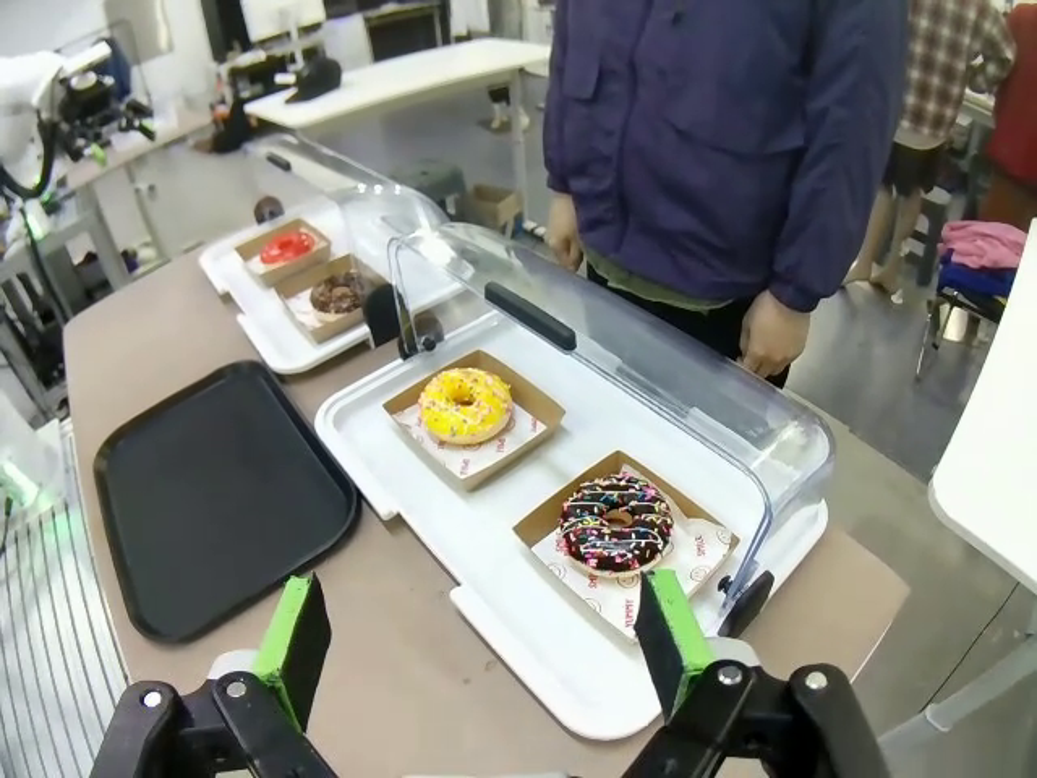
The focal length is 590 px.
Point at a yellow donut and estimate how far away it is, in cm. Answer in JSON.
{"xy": [465, 404], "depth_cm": 60.2}
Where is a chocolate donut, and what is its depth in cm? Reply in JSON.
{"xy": [618, 522], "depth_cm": 46.7}
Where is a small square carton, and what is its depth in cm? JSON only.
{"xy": [271, 274], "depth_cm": 83.5}
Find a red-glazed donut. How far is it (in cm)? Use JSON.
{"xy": [297, 243], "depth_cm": 88.2}
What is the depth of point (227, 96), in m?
2.94
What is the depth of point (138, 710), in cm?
7.0
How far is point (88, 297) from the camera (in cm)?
159.8
